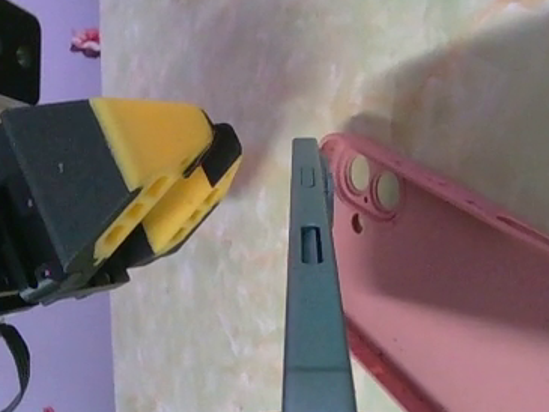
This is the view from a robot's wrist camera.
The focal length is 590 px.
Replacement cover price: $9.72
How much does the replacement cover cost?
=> $9.72
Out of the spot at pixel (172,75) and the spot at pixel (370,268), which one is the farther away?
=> I think the spot at pixel (172,75).
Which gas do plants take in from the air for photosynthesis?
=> Carbon dioxide
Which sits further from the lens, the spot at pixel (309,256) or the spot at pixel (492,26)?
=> I'd go with the spot at pixel (492,26).
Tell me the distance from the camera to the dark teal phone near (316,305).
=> I'd say 8.2cm.
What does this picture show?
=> It shows a yellow and black gripper near a slim blue-grey object and a pink phone case on a pale, mottled surface.
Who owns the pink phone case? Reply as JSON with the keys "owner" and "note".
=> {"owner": null, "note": "The photo can't show who owns it."}
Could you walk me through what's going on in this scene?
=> A black and yellow gripper reaches in from the left over a pale, mottled surface. A slim blue-grey object with a small slot in its edge is seen nearly edge-on in the middle, and a pink phone case with camera holes lies to its right. A strip of purple runs along the left side.
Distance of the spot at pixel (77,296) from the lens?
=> The spot at pixel (77,296) sits about 25.0cm away.
